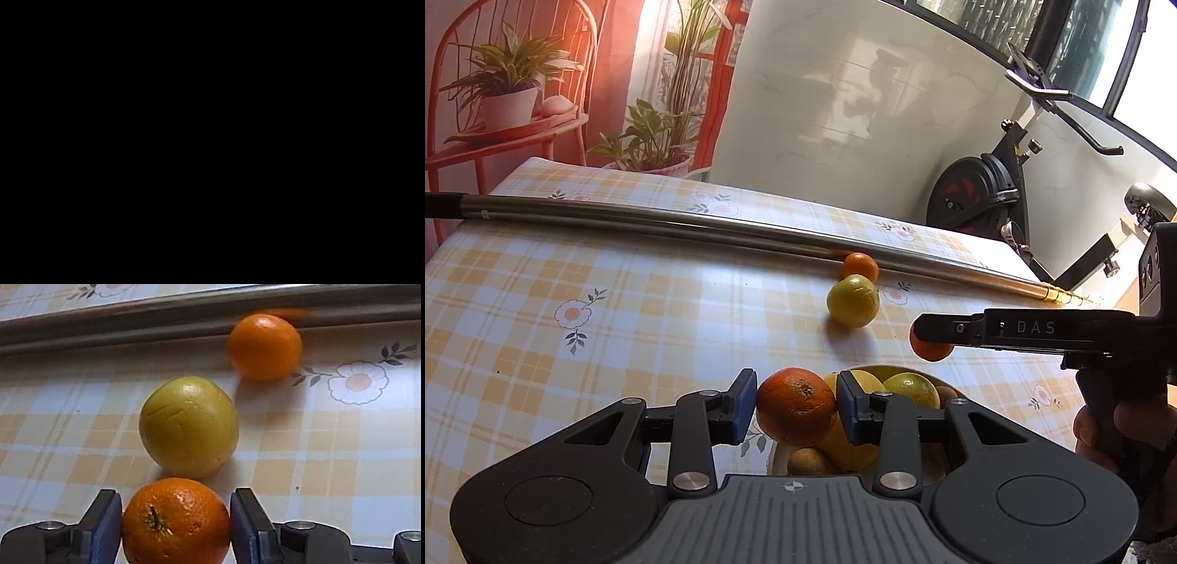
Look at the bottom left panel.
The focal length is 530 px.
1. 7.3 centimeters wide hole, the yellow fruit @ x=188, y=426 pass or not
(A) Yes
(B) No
A
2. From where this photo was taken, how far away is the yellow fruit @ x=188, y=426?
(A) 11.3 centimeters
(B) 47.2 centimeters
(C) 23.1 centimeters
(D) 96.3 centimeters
C
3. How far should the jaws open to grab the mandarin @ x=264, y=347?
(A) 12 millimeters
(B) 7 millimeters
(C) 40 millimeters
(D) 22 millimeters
C
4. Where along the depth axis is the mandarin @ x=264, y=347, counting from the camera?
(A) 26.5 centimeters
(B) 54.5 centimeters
A
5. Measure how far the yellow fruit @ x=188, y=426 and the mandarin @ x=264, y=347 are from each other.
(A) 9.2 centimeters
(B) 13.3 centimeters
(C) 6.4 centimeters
C
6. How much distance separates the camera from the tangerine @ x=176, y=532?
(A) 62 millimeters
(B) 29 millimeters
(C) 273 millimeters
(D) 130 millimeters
D
